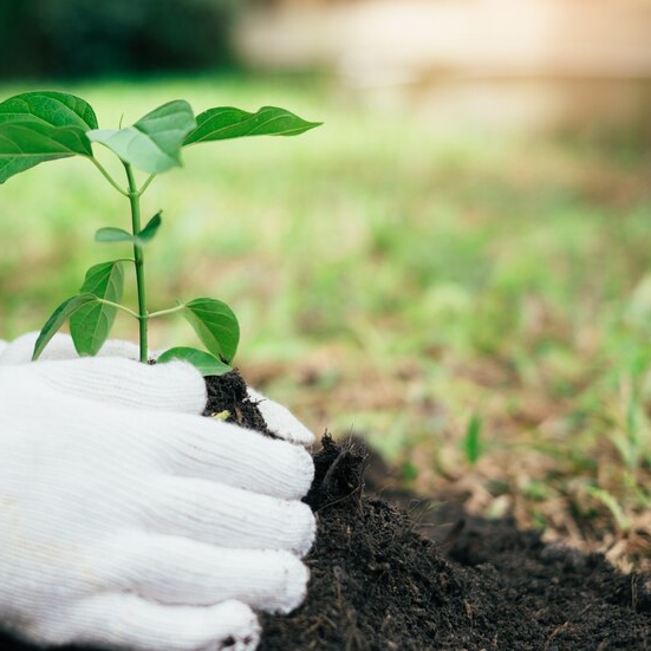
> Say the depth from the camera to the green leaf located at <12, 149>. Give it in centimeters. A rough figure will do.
Approximately 56 centimeters
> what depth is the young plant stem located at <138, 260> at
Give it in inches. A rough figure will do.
Approximately 24 inches
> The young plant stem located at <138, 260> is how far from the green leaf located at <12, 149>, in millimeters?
Approximately 79 millimeters
